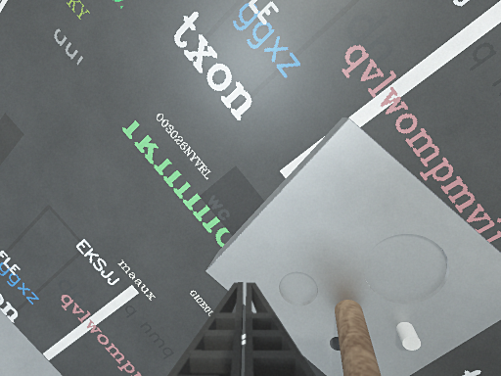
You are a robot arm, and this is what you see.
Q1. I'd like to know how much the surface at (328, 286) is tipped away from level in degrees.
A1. approx. 0°

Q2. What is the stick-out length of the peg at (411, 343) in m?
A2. approx. 0.014 m

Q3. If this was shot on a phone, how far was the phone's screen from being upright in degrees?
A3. approx. 72°

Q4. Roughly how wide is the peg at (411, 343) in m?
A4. approx. 0.012 m

